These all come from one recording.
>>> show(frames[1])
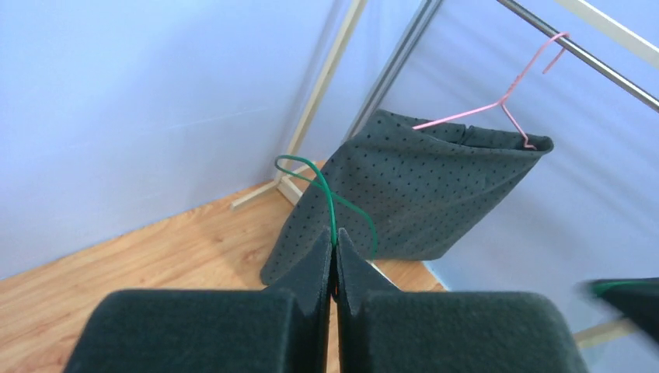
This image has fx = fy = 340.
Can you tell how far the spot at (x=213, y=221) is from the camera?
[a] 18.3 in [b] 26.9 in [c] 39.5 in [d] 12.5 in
b
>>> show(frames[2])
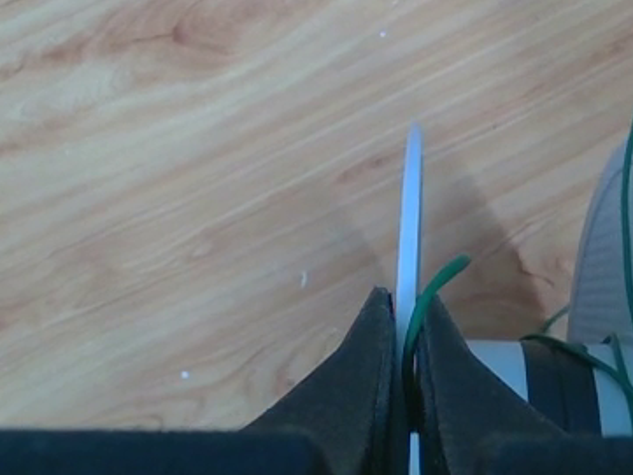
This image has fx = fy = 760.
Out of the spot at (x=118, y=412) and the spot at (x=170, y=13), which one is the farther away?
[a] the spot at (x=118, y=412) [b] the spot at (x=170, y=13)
b
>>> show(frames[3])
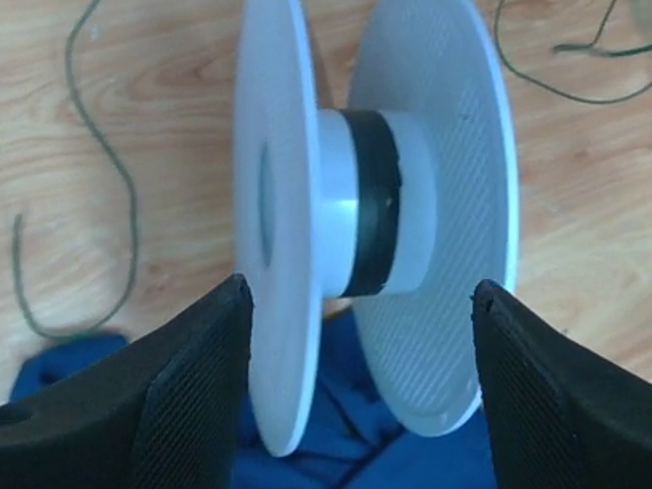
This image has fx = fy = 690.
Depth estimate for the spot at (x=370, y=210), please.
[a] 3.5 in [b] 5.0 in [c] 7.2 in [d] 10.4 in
d
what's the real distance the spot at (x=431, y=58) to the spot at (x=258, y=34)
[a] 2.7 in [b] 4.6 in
a
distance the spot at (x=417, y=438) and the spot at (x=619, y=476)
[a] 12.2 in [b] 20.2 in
a
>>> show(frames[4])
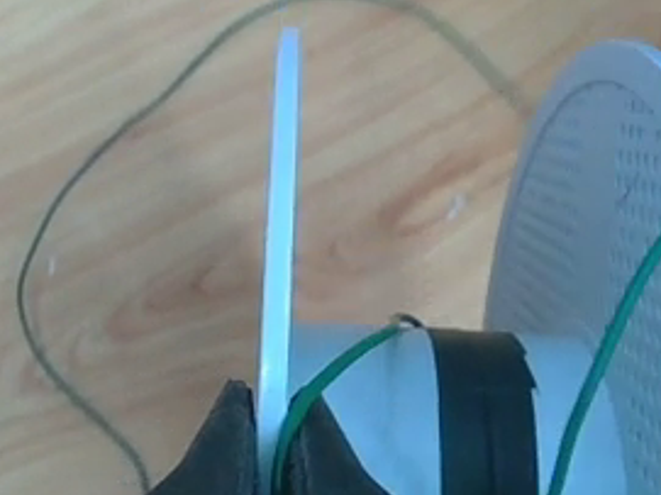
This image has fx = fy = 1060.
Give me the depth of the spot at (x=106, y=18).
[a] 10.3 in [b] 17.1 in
b
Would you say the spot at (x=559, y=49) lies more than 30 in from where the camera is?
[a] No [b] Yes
a
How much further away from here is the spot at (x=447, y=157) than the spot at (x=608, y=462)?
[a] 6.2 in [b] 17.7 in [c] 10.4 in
c
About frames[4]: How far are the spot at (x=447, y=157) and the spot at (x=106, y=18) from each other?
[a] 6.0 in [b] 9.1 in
a
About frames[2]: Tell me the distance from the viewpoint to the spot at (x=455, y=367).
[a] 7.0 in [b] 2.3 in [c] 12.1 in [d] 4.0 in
d
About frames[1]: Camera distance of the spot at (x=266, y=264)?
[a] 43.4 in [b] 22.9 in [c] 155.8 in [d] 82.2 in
b
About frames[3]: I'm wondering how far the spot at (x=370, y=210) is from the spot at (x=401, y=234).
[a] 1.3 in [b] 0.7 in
b
